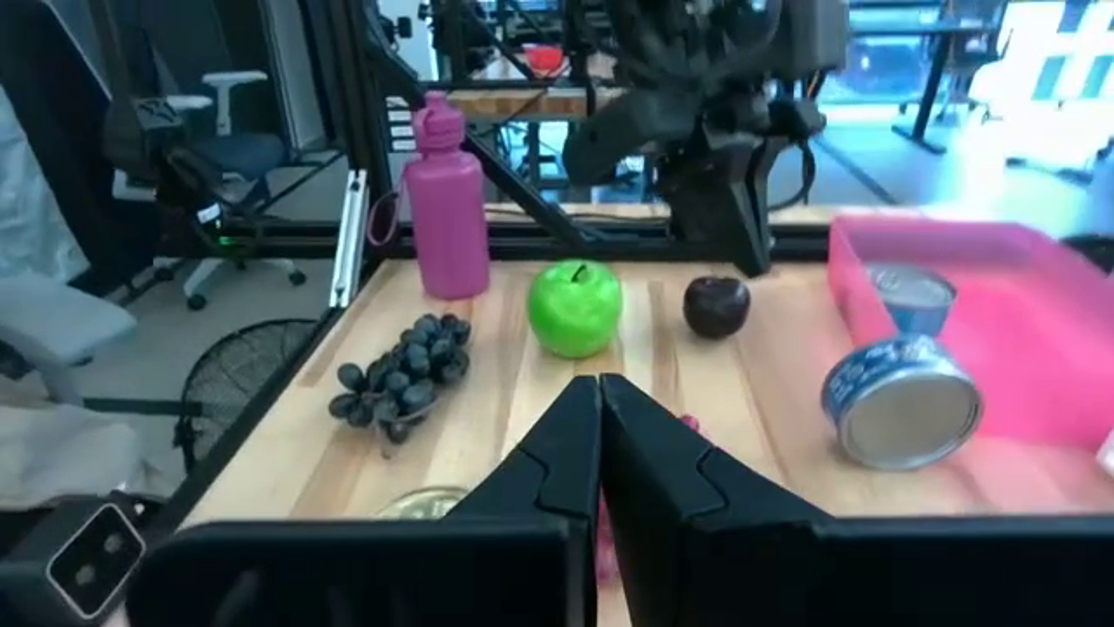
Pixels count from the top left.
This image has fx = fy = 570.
Find the distance between the pink bin and the camera. (in inches)
Answer: 19.3
What's the minimum gripper opening that fits around the pull-tab lid? (in inches)
Answer: 1.8
The blue-lidded can at (899, 394) and the pull-tab lid: which is further from the camera?
Answer: pull-tab lid
